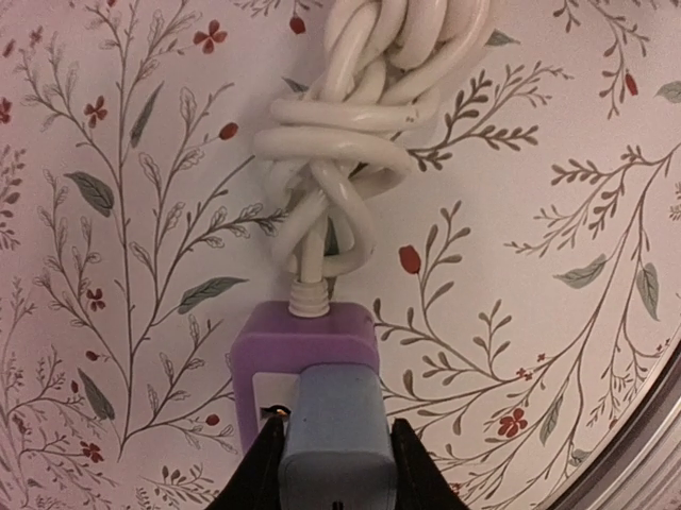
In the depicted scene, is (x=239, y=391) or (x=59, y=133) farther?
(x=59, y=133)

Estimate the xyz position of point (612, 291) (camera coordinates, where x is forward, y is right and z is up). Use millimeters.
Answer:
(131, 124, -19)

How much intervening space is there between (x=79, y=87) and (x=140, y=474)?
212 mm

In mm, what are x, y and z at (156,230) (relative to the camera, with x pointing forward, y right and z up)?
(138, -75, 8)

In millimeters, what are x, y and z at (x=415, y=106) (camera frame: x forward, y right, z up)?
(103, 24, 43)

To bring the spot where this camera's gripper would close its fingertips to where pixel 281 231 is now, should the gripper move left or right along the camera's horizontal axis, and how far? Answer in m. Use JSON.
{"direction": "left", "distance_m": 0.018}

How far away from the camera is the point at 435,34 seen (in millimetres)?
92

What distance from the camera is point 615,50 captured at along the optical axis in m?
0.113

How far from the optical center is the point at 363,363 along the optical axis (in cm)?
11.0

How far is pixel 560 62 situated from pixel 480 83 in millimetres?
40

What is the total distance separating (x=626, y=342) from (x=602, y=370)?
0.059ft

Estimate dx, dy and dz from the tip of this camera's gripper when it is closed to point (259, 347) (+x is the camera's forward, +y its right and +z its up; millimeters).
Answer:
(17, -25, 22)

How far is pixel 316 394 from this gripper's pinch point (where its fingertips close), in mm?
15

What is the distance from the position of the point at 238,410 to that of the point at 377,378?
0.162 ft

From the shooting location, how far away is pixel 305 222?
111 mm

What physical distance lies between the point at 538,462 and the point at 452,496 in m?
0.140

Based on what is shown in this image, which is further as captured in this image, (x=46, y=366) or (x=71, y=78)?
(x=46, y=366)

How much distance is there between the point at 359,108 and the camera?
91 millimetres

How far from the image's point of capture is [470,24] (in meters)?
0.095

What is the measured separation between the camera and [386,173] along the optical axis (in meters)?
0.111

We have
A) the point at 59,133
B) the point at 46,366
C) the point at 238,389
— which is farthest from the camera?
the point at 46,366

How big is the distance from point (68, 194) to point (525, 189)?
0.200 m

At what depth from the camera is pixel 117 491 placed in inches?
6.70

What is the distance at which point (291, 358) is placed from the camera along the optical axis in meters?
0.110

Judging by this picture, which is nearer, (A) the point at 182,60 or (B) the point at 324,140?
(B) the point at 324,140

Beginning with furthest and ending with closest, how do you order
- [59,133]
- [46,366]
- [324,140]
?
[46,366], [59,133], [324,140]

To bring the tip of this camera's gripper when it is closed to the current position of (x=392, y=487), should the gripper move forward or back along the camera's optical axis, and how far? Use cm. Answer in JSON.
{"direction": "back", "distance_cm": 2.3}
